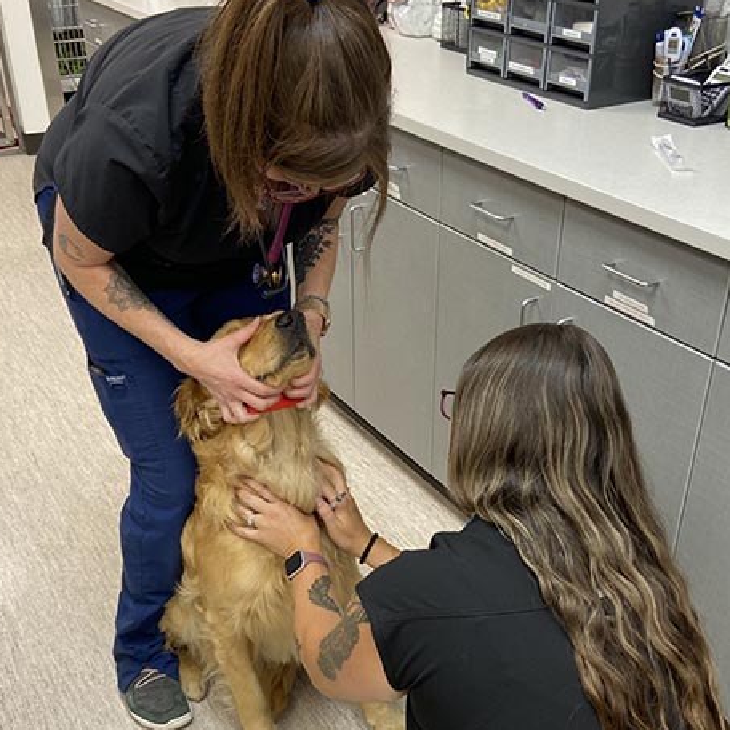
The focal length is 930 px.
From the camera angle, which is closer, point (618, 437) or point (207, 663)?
point (618, 437)

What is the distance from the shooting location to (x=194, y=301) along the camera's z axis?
1542mm

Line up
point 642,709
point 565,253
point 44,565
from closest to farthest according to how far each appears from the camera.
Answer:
point 642,709 → point 565,253 → point 44,565

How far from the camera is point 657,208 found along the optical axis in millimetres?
1478

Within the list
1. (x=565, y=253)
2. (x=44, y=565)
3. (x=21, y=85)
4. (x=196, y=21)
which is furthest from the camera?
(x=21, y=85)

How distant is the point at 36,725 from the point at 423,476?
1094 mm

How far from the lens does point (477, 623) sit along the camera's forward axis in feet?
2.91

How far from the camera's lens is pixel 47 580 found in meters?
2.10

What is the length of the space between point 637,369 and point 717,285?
247 millimetres

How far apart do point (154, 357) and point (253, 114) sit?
0.57 meters

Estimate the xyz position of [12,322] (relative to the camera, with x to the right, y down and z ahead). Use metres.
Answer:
(-1.21, -0.15, 3.19)

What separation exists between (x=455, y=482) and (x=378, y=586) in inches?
5.8

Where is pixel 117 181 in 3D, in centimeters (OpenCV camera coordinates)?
(-31, -23, 118)

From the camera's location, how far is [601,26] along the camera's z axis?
6.41 feet

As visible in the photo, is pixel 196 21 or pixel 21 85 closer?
pixel 196 21

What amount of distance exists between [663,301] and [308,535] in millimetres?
698

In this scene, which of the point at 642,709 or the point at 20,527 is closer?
the point at 642,709

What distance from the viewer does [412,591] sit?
92 cm

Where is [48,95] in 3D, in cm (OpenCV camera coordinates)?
(-158, -135, 466)

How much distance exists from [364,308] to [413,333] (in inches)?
8.6

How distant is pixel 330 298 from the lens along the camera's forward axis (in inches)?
101

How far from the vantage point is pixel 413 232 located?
6.97 ft

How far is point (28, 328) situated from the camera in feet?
10.4
